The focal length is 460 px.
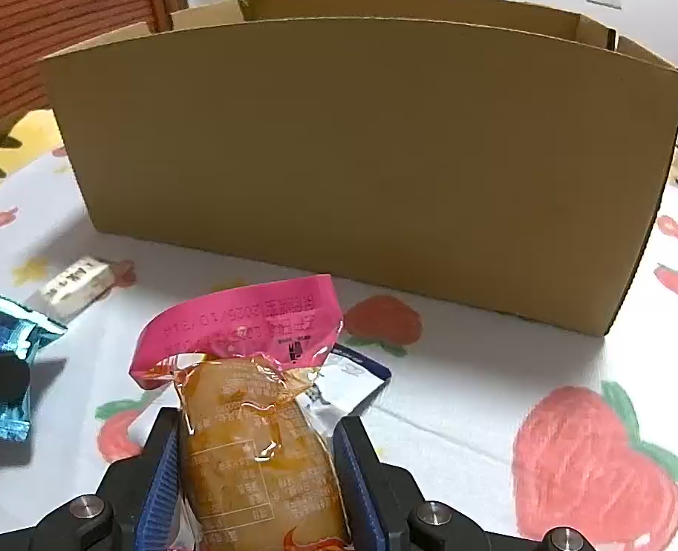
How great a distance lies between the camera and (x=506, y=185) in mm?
163

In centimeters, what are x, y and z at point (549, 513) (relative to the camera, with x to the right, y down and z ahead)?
(7.4, 7.6, 12.6)

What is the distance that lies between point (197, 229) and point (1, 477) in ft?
0.521

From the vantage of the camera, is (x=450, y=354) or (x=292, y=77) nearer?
(x=292, y=77)

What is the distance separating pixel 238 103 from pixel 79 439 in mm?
151

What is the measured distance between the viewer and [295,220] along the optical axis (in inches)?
8.27

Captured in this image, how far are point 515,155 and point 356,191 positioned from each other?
0.222 ft

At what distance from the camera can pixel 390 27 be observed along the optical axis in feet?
0.455

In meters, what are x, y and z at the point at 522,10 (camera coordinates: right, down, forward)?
(0.153, -0.206, 0.296)

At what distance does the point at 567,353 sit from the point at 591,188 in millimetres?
73

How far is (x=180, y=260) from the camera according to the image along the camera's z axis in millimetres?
242

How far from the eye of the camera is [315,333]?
4.81 inches

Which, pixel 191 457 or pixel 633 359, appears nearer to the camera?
pixel 191 457

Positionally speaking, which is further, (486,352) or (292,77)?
(486,352)

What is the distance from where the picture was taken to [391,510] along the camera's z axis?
0.257ft

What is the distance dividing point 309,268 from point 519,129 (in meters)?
0.122

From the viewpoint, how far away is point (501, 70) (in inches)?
5.36

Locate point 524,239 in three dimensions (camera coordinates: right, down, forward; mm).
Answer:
(76, -15, 174)

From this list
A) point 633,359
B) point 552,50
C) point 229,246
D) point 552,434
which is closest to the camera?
point 552,50

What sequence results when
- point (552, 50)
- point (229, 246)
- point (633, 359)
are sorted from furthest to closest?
point (229, 246) → point (633, 359) → point (552, 50)

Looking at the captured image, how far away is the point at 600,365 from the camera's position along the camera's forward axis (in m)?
0.176

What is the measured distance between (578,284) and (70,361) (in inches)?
8.98

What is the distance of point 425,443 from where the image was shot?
0.151 meters
